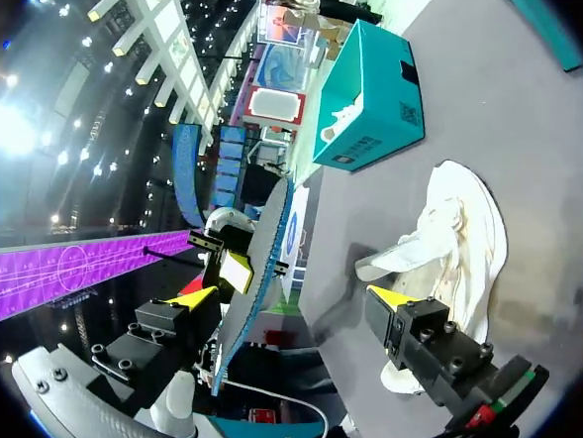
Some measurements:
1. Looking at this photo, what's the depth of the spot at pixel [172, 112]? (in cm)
605.4 cm
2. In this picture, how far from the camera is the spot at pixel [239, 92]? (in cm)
734.7 cm
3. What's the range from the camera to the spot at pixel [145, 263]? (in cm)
660.2 cm
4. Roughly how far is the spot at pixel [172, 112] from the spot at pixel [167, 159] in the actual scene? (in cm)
178.3 cm
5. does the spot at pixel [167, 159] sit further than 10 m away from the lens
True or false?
false
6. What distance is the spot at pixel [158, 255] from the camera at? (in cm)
681.0 cm
